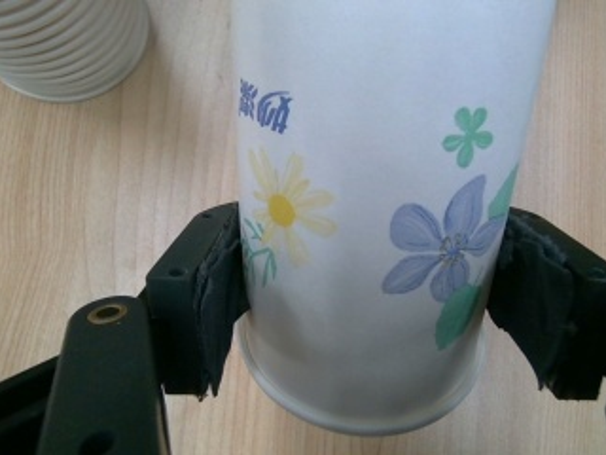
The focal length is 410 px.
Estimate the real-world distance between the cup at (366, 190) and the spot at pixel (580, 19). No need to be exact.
~8 in
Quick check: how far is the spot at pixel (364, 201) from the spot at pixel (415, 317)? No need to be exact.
~1 in
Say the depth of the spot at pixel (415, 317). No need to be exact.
~3 in
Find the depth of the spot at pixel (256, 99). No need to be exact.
~3 in
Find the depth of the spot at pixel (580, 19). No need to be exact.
~8 in
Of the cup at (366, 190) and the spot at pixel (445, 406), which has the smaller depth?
the cup at (366, 190)
